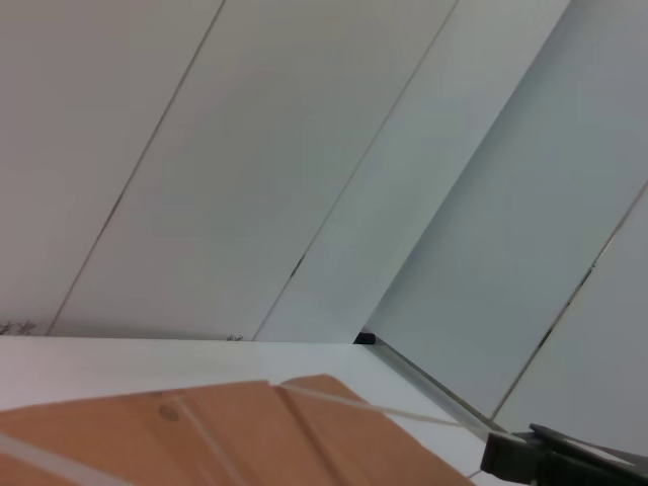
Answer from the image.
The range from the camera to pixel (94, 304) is 61.9 centimeters.
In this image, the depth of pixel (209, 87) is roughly 59.1 centimeters.
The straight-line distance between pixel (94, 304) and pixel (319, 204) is 32.1 centimeters.
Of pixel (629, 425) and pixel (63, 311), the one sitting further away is pixel (629, 425).
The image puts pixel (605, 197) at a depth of 100.2 centimeters.
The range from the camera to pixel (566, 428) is 100.1 centimeters.
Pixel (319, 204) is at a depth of 81.9 centimeters.
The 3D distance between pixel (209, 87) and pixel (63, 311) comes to 25.7 centimeters.
